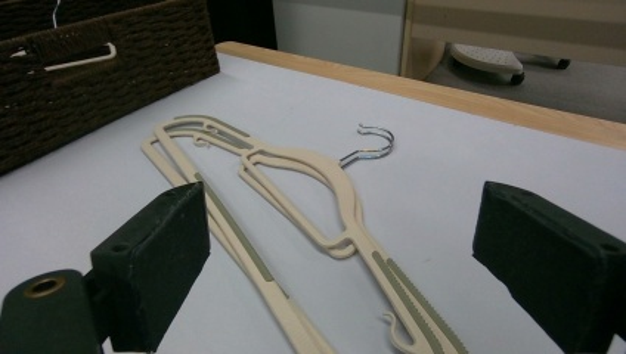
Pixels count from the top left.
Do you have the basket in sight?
Yes.
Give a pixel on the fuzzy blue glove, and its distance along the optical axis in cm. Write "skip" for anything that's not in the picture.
skip
